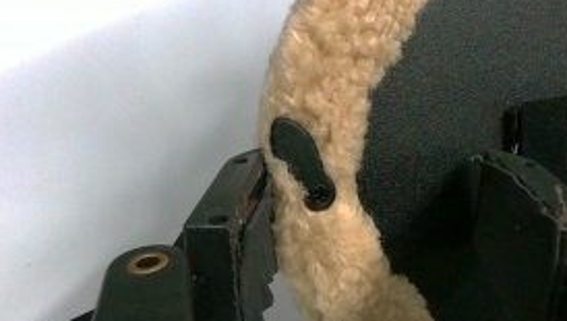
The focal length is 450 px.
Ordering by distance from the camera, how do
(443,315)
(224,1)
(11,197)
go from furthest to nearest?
1. (224,1)
2. (11,197)
3. (443,315)

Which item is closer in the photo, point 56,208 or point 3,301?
point 3,301

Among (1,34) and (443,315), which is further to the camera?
(1,34)

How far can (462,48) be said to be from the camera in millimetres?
119

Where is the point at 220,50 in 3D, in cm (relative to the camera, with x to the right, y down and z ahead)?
(-3.4, -6.1, 25.9)

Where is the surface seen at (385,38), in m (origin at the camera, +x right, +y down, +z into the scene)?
(0.025, -0.029, 0.106)

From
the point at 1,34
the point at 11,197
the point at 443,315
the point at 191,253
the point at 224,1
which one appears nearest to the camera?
the point at 191,253

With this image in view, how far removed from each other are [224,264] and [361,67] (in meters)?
0.06

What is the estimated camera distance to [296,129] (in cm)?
10.4

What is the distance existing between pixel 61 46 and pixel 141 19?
0.146 ft

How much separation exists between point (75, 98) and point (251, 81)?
3.35 inches

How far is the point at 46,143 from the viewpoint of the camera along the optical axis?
0.21 metres

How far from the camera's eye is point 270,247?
92 mm

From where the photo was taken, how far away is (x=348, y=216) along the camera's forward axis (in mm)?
101

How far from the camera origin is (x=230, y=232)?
7.1cm

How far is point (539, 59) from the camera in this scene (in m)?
0.12

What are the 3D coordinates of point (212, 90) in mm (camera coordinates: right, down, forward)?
(-36, -37, 241)

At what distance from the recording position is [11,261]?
0.582 ft

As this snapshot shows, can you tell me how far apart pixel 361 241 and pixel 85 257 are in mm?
130

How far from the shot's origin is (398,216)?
0.10 m

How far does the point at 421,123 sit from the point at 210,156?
0.406 ft

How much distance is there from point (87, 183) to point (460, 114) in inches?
6.11

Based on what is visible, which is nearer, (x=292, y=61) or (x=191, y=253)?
(x=191, y=253)
